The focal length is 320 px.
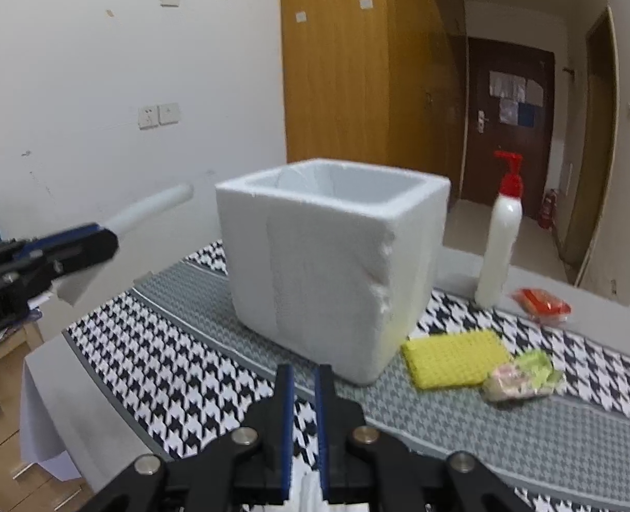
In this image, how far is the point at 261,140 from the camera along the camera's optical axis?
59.84 inches

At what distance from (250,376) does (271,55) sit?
161.3 cm

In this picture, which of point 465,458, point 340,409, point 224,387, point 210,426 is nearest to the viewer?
point 465,458

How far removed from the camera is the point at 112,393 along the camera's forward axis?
250 millimetres

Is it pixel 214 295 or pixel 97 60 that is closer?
pixel 214 295

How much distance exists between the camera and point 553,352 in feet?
0.94

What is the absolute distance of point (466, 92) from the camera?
302.3cm

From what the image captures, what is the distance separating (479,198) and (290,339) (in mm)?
3820

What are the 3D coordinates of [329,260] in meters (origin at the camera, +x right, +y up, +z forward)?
(0.011, -0.004, 0.234)

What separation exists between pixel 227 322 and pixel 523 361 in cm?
32.6

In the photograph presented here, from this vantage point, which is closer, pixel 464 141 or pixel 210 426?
pixel 210 426

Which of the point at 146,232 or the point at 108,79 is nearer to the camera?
the point at 108,79

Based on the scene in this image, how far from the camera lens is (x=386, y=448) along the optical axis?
2.62 inches

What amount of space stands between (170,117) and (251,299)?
1081mm

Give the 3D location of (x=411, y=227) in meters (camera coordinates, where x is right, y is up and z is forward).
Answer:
(0.071, 0.022, 0.228)

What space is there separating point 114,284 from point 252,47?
48.79 inches

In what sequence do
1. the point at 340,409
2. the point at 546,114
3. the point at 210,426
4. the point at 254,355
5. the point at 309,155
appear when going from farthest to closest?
the point at 546,114 > the point at 309,155 > the point at 254,355 > the point at 210,426 > the point at 340,409

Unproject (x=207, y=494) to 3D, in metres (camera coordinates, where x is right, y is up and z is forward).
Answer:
(-0.022, -0.049, 0.049)

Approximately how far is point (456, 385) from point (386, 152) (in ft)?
4.28

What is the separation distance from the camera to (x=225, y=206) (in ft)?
0.93

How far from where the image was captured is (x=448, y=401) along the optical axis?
0.808 ft

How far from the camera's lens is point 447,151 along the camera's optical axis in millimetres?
2550

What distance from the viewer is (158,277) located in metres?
0.46
